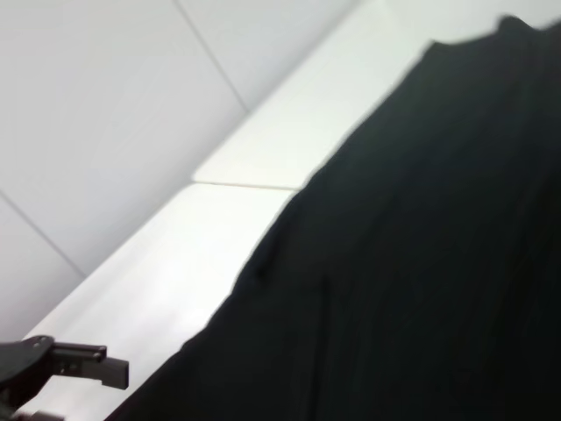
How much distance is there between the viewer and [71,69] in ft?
2.512

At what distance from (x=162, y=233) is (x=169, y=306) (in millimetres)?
183

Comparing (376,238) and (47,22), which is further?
(47,22)

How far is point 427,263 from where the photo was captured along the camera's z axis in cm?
42.4

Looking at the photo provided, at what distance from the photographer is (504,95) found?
0.550 meters

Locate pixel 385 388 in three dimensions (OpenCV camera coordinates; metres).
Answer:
(0.066, 0.117, 0.354)

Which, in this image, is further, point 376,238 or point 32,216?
point 32,216

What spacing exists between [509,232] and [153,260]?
0.447 meters

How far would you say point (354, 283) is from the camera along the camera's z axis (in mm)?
448

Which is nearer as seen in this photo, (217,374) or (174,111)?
(217,374)

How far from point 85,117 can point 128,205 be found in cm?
14.8

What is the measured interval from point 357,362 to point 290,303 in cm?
10.3

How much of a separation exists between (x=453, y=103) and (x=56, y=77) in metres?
0.539

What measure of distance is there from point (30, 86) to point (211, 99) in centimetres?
28.2

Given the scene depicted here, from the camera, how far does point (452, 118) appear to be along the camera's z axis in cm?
56.7

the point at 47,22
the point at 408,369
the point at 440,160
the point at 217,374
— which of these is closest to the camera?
the point at 408,369

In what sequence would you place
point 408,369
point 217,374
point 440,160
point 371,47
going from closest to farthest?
point 408,369, point 217,374, point 440,160, point 371,47

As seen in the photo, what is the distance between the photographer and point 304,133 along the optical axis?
2.455 ft

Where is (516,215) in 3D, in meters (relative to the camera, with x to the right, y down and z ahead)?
(0.179, 0.003, 0.414)

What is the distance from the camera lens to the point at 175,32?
0.851 m

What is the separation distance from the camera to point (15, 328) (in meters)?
0.765

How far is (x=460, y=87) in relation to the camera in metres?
0.608

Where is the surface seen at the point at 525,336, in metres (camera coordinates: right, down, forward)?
(0.148, 0.077, 0.331)
